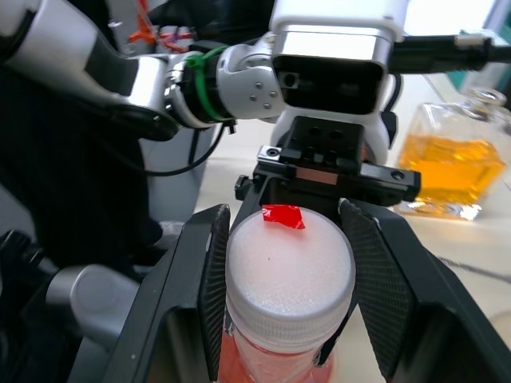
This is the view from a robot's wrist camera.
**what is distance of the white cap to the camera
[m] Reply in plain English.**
0.083 meters, roughly.

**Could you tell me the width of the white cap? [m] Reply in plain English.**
Approximately 0.034 meters.

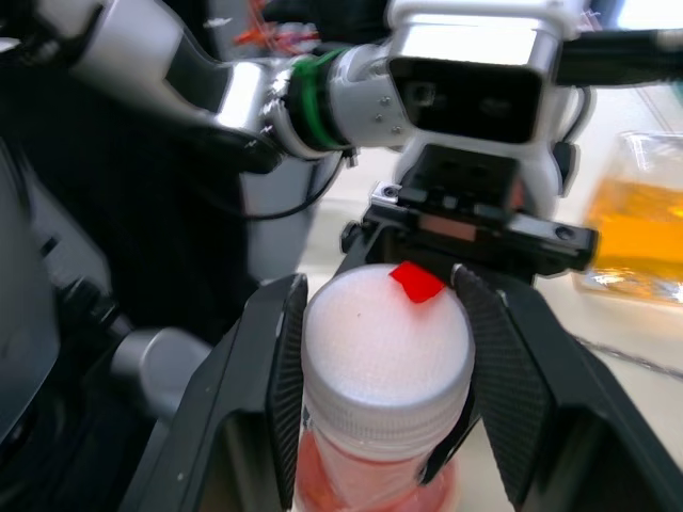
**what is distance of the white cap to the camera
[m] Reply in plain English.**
0.084 meters, roughly.

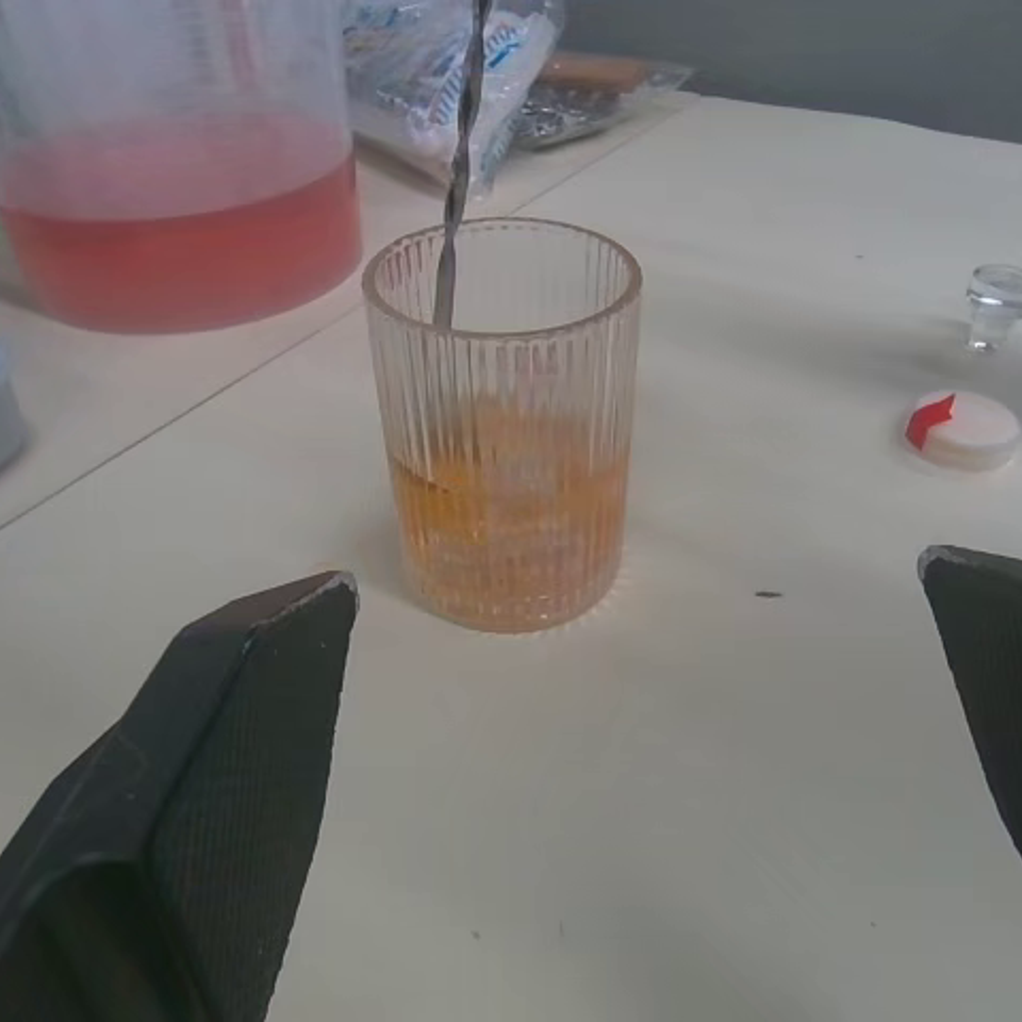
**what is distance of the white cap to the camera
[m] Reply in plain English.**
0.297 meters, roughly.

